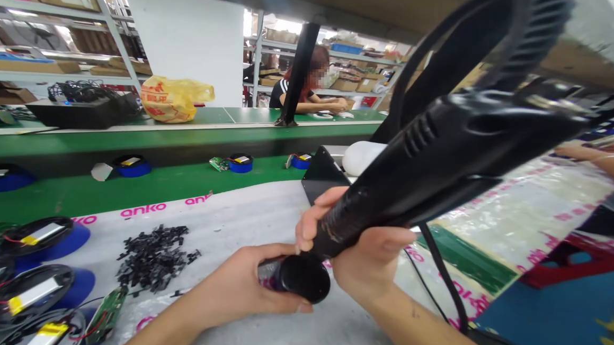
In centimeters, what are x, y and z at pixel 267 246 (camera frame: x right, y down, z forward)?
(-4.8, 11.6, 19.5)

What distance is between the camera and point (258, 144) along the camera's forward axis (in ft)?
2.207

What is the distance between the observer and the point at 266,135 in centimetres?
69.2

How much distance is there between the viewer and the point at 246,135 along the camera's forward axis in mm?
650

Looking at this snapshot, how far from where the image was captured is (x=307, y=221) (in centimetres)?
15.0

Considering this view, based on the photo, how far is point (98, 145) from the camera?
357mm

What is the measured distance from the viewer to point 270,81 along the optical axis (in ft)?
5.382

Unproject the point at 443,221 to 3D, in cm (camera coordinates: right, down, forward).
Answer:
(28.1, 13.6, 43.6)

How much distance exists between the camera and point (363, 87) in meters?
2.489

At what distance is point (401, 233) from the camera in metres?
0.094

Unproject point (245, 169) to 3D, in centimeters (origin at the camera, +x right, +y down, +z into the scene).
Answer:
(-15.6, -1.1, 39.8)

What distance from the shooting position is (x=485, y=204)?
20.67 inches
